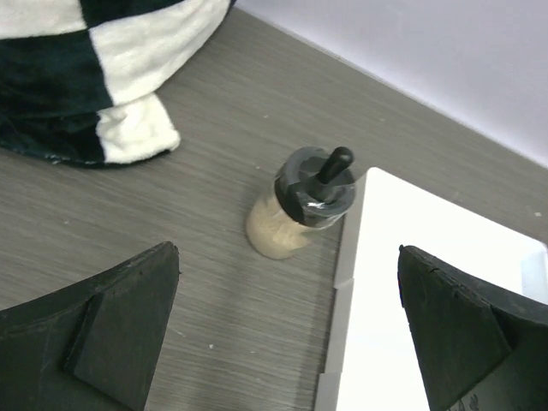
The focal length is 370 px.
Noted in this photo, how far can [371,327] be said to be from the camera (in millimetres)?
364

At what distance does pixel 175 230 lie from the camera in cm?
34.4

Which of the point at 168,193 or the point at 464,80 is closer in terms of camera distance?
the point at 168,193

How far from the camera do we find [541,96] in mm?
519

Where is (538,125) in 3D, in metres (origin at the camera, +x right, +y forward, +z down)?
(0.421, 0.563, -0.128)

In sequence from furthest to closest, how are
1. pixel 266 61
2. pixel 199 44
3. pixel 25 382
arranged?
pixel 266 61 → pixel 199 44 → pixel 25 382

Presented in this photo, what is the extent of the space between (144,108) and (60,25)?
4.38 inches

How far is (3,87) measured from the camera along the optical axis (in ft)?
0.93

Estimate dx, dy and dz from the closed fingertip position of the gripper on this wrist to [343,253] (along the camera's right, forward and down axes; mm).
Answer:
(66, 227, 31)

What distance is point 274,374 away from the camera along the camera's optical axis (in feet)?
1.04

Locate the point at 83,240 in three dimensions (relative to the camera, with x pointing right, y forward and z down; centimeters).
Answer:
(-15.8, 31.5, 2.9)

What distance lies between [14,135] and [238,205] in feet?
0.63

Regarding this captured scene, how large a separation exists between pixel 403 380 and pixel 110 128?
1.206 feet

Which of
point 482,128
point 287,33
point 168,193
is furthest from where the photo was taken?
point 482,128

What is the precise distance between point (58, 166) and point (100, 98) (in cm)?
7.1

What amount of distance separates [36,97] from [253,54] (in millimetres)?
262

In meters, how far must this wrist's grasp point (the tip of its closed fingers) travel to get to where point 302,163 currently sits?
0.15

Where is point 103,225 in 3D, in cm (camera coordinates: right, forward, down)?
(-14.7, 32.5, 1.7)

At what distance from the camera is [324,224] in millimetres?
292

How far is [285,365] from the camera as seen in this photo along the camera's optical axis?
12.80 inches

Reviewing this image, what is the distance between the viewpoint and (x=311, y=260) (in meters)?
0.38

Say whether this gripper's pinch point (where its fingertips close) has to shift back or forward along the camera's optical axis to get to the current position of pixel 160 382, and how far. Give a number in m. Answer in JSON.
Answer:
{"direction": "forward", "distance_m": 0.140}

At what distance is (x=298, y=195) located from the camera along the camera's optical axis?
27.5 cm

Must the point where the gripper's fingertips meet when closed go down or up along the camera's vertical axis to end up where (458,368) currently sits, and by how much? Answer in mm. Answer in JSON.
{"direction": "down", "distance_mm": 23}

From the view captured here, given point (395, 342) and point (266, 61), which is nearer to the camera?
point (395, 342)

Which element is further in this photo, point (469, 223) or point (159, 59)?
point (469, 223)

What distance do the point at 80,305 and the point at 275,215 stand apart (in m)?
0.23
